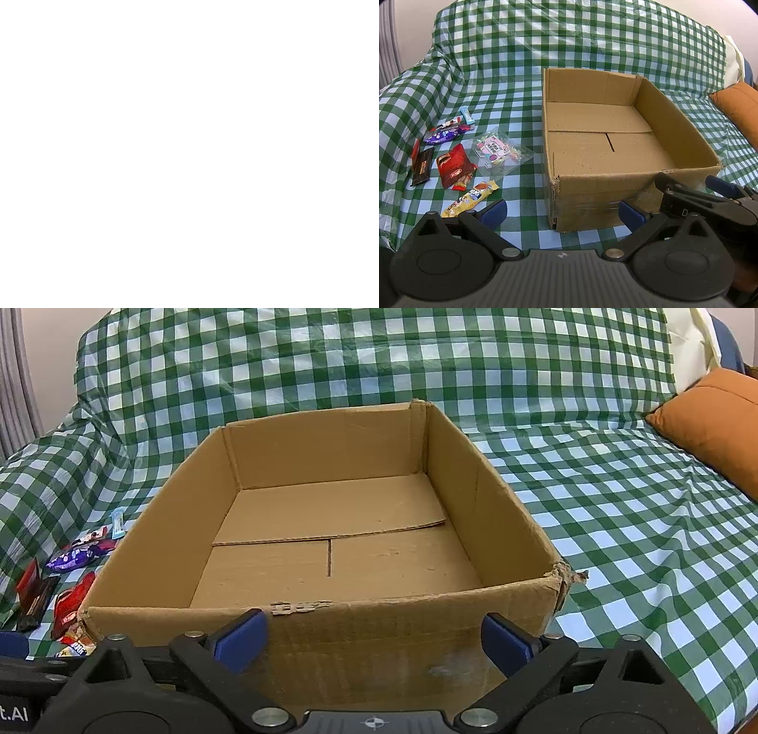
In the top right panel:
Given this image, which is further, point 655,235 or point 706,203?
point 706,203

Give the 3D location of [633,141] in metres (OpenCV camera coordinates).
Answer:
(0.162, -0.041, 0.387)

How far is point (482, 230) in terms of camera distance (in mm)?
71

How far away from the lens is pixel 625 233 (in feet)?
0.864

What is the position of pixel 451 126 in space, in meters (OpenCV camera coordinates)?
(-0.310, -0.087, 0.410)

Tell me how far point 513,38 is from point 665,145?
0.594m

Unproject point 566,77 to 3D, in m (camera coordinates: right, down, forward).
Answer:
(0.007, -0.211, 0.421)

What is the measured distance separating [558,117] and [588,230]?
0.276 metres

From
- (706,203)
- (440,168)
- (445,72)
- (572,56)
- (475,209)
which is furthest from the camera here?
(572,56)

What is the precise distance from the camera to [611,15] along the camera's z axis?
19.32 inches

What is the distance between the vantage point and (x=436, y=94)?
16.25 inches

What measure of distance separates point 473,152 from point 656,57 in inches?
30.44

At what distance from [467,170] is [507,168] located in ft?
0.274

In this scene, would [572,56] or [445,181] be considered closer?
[445,181]

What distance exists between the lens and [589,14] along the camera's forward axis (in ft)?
1.591

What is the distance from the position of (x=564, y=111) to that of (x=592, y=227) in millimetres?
297

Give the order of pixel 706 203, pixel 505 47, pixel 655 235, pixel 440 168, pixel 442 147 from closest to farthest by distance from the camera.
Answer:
1. pixel 655 235
2. pixel 706 203
3. pixel 440 168
4. pixel 442 147
5. pixel 505 47

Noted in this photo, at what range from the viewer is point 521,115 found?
47.8 cm

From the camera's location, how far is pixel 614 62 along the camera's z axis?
1.961 feet

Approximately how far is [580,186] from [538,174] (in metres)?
0.170

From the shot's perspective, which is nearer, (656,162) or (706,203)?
(706,203)

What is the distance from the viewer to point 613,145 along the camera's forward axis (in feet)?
1.228

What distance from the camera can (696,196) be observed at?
0.119 meters
